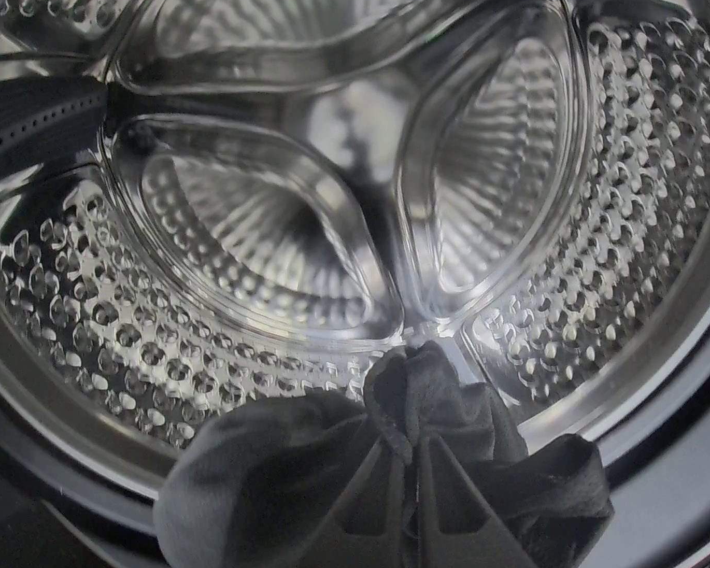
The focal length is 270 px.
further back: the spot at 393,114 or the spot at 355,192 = The spot at 355,192
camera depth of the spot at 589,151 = 19.1 centimeters
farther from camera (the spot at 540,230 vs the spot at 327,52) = The spot at 540,230
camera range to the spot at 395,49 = 16.6 centimeters
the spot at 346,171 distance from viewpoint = 22.6 centimeters
